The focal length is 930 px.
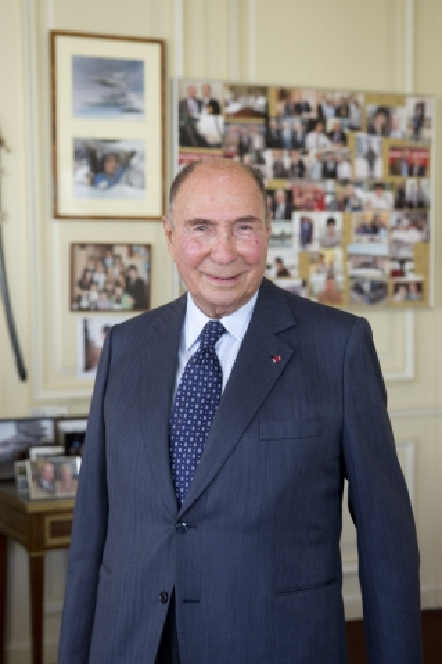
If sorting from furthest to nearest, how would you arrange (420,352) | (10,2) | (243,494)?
1. (420,352)
2. (10,2)
3. (243,494)

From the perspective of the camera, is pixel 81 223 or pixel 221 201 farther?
pixel 81 223

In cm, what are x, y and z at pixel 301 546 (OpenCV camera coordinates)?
(14, 38, 165)

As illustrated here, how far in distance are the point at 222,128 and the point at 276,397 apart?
275cm

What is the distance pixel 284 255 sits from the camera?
173 inches

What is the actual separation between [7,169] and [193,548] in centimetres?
264

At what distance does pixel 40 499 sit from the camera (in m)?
3.49

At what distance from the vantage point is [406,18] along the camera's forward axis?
457 centimetres

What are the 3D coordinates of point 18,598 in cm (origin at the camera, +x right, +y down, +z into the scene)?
(-86, 114, 391)

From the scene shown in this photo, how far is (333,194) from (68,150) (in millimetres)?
1293

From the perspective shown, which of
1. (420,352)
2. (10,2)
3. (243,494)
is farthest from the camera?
(420,352)

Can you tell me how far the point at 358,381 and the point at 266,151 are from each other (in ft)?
9.14

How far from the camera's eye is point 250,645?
1628mm

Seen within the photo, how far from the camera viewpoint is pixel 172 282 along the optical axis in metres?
4.17

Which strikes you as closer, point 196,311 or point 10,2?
point 196,311

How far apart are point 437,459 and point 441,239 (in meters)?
1.12

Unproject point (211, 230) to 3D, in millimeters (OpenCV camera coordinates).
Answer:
(-18, -185, 1698)

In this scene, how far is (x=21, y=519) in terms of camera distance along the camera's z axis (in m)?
3.50

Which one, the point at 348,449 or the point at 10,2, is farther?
the point at 10,2

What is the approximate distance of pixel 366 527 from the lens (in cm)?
169

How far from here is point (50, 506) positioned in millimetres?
3458

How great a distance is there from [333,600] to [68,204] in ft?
8.70

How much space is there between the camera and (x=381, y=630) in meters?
1.67
